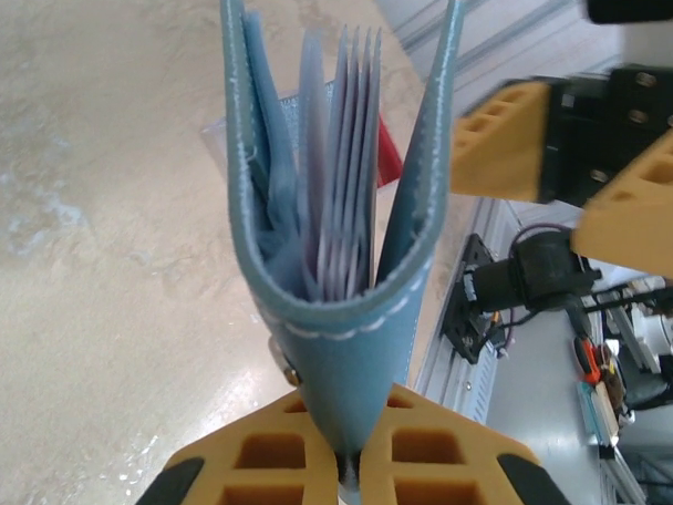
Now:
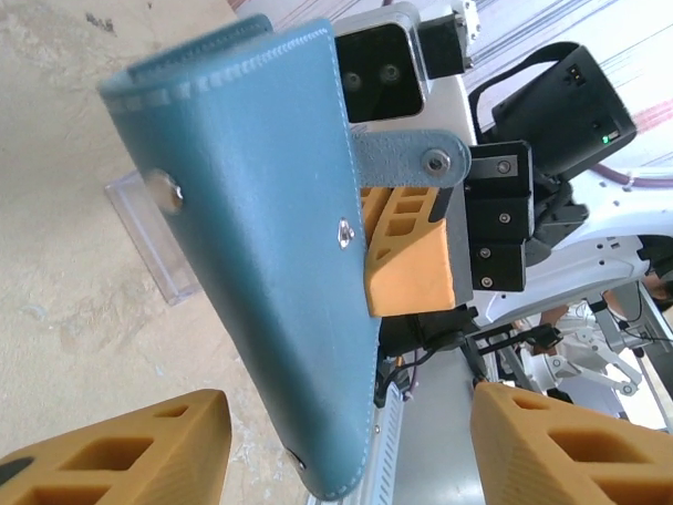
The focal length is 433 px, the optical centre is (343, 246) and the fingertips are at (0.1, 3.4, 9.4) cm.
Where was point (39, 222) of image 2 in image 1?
[141, 167]
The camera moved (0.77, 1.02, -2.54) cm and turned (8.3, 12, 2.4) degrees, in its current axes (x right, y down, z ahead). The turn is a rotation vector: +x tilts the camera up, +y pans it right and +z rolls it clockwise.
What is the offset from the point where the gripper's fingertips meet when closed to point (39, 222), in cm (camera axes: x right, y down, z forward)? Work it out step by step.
In image 1: (141, 167)
Lens distortion: small, but there's too little parallax to triangulate reliably
Depth by eye ≈ 27.3 cm
Right of the camera ≈ -19.4 cm
Down from the camera ≈ -1.6 cm
Offset = (right, down, depth) − fingertips = (-19.4, -1.6, 27.3) − (0.1, 3.4, 9.4) = (-19.5, -5.0, 17.9) cm
Is that point where the fingertips would close? no
